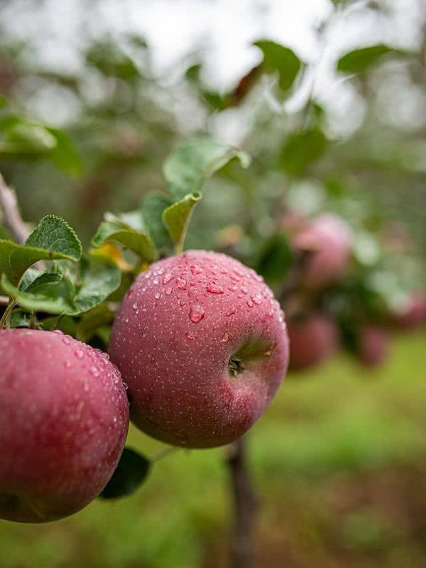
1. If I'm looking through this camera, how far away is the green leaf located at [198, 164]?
Roughly 38.4 centimeters.
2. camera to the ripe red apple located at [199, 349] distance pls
Roughly 31.7 centimeters.
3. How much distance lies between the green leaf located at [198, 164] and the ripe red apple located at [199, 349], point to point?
Roughly 10.3 centimeters.
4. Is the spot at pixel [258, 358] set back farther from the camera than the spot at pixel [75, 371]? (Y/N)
Y.
